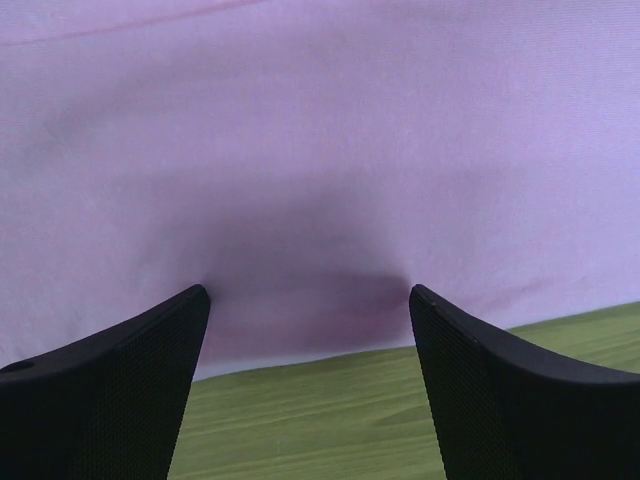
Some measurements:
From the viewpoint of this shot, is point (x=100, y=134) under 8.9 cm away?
no
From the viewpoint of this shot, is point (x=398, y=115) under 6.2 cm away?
no
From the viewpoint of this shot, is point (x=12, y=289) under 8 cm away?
no
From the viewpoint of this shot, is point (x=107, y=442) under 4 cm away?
no
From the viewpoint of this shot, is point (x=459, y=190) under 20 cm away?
yes
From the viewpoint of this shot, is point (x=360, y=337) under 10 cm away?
no
